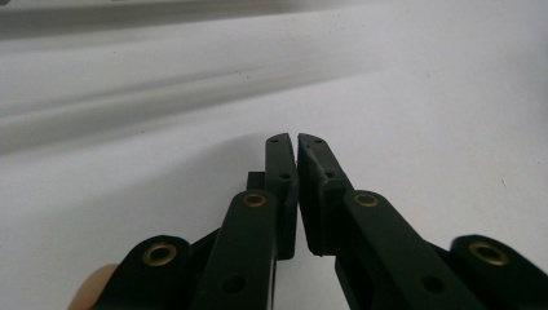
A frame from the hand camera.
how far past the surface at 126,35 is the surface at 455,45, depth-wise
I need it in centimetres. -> Measured from the camera, the surface at 455,45 sits behind the surface at 126,35 by 8.0 centimeters.
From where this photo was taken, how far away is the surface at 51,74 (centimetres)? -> The camera sees the surface at 51,74 at a depth of 9.9 centimeters.
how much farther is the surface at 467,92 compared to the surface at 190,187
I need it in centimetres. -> The additional distance from the camera to the surface at 467,92, beyond the surface at 190,187, is 7.6 centimeters.
